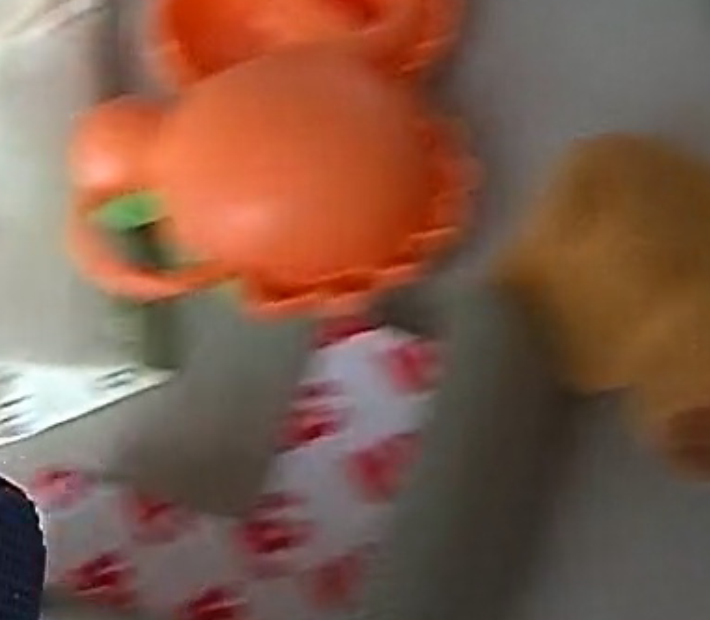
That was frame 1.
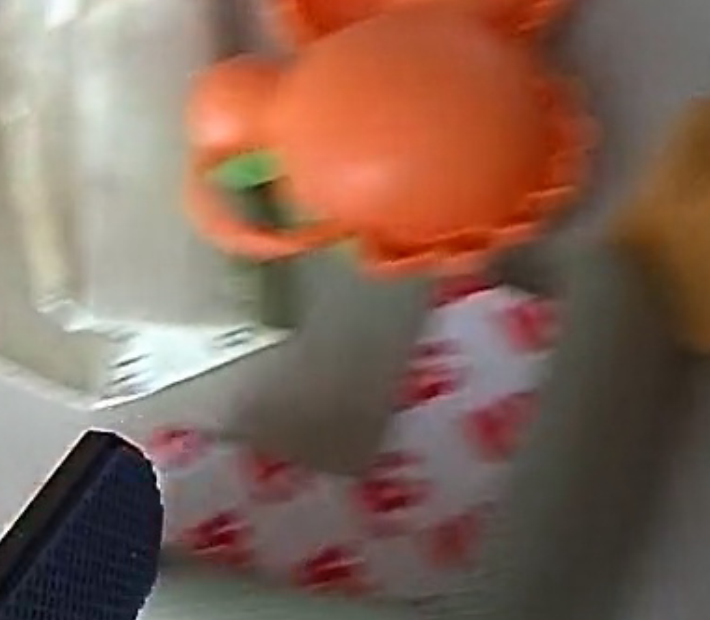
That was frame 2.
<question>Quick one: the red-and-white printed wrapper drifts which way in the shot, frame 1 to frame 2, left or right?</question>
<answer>right</answer>
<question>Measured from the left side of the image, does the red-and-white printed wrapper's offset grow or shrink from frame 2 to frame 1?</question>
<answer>shrink</answer>
